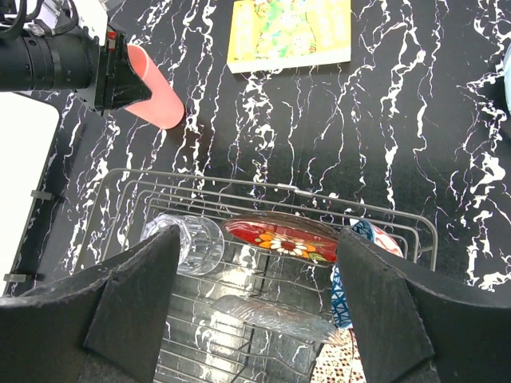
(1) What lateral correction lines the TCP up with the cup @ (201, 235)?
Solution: 6.8 cm to the left
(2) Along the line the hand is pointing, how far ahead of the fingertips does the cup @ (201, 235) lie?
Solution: 13.0 cm
